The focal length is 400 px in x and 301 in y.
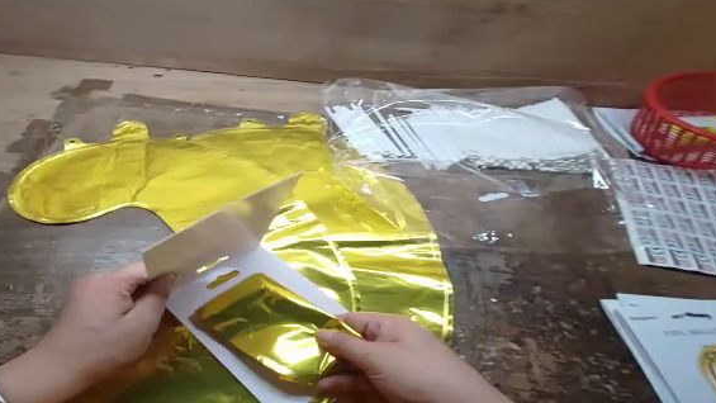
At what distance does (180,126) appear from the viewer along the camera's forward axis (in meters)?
0.468

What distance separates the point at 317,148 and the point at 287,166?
0.053m

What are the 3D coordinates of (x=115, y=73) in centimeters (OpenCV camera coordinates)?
(-32.9, -23.8, 51.7)

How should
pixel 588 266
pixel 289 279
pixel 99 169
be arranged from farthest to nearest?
pixel 588 266 → pixel 99 169 → pixel 289 279

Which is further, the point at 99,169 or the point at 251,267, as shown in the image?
the point at 99,169

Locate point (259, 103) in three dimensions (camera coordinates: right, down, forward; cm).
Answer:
(-12.8, -16.9, 53.0)

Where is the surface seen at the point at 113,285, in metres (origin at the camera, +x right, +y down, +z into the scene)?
(-0.155, 0.070, 0.224)

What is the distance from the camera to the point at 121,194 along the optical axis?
37.2 cm

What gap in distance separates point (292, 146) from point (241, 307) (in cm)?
26.2

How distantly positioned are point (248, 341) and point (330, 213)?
0.734ft

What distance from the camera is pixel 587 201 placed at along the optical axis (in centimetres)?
51.0

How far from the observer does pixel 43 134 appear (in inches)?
16.10

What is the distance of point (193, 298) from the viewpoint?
30.5 centimetres

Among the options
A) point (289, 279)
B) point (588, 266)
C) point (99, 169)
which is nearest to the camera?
point (289, 279)

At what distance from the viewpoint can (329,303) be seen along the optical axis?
13.08 inches

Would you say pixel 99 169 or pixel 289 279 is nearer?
pixel 289 279

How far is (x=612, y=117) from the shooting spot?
0.653 m

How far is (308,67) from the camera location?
573 millimetres

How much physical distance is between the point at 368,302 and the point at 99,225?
0.887 feet

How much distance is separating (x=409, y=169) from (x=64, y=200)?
0.373 meters

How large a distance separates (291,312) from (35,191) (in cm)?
31.1

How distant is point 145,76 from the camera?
0.527 metres
